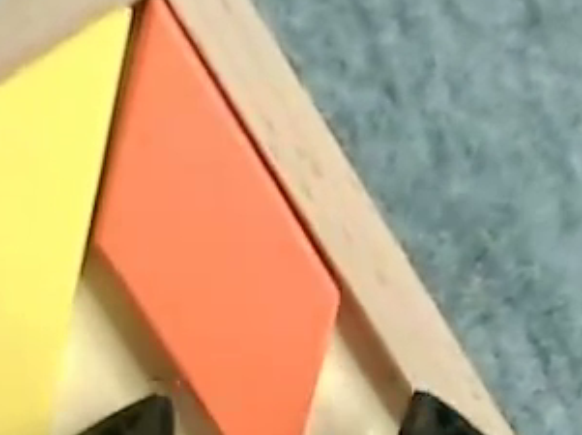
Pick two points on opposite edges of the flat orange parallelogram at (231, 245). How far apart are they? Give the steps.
Physical span ≈ 2.5 cm
Edge pixels: (138, 304), (291, 209)
Span in pixels = √((291 − 138)² + (304 − 209)²) = 180 px
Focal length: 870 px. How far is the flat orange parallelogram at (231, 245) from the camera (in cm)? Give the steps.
Depth = focal length × physical span ÷ span in pixels = 870 × 2.5 ÷ 180 = 12.1 cm
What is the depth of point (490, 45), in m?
0.134
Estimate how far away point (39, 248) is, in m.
0.117
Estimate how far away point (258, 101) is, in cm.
12.0
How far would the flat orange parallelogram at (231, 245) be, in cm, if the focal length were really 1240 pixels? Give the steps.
Depth = focal length × physical span ÷ span in pixels = 1240 × 2.5 ÷ 180 = 17.2 cm
